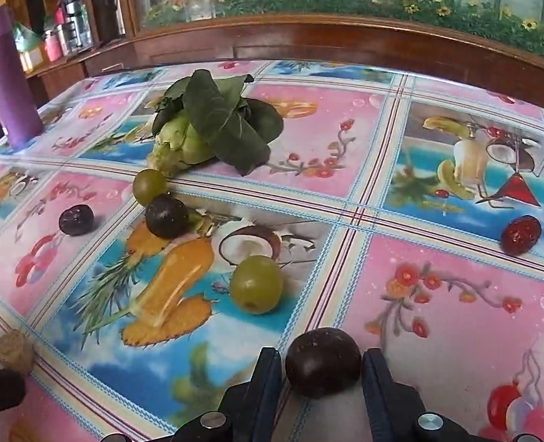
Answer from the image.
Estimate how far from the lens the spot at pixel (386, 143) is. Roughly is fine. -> Roughly 0.23 metres from the viewpoint.
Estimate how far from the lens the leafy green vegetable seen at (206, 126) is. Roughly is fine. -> Roughly 0.21 metres from the viewpoint.
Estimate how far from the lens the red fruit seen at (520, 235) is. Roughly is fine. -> Roughly 0.15 metres from the viewpoint.
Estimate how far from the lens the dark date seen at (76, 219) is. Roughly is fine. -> Roughly 0.20 metres from the viewpoint.
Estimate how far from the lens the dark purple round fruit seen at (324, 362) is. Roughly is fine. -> Roughly 0.10 metres from the viewpoint.
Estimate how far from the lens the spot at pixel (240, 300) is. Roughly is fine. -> Roughly 0.14 metres from the viewpoint.
